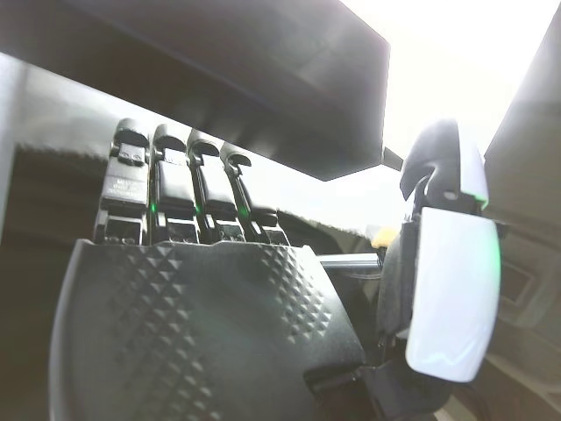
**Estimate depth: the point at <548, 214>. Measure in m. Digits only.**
1.64

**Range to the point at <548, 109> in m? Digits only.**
1.63

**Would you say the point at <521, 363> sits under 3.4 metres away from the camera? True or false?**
True

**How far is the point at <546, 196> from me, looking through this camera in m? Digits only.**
1.65

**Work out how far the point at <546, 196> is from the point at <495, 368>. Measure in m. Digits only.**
1.15

